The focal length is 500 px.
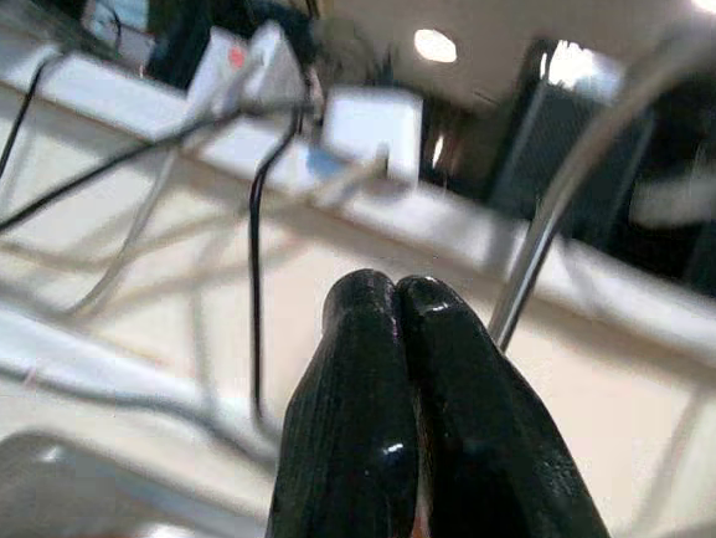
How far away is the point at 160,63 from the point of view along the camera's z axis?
408 mm

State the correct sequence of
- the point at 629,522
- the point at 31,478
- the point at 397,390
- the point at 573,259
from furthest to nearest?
the point at 629,522
the point at 573,259
the point at 31,478
the point at 397,390

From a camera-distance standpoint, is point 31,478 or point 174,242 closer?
point 31,478

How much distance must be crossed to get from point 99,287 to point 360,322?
376 millimetres

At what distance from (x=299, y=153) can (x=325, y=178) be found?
2.6 centimetres

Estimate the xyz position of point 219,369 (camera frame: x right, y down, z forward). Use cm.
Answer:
(-11.2, 8.0, 40.1)

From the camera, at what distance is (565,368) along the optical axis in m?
0.391

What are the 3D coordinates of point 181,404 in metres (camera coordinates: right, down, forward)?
(-0.139, 0.106, 0.392)

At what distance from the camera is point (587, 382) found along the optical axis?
39.3 centimetres

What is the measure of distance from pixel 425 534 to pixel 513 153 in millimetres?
433

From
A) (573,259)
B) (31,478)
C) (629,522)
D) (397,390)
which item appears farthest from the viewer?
(629,522)

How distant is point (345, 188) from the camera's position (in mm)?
343

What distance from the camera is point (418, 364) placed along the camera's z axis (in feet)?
0.238

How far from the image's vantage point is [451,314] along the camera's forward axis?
0.077m

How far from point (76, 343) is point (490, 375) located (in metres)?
0.407

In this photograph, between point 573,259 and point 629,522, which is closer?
point 573,259

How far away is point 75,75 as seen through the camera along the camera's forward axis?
34.6 centimetres

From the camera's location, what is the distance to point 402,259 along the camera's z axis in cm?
38.5

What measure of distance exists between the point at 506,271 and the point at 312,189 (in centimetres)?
15.1

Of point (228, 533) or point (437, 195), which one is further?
point (437, 195)

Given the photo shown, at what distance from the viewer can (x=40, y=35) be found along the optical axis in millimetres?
343

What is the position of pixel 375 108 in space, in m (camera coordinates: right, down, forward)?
(0.011, -0.107, 0.326)

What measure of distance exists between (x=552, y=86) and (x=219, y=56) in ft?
0.978
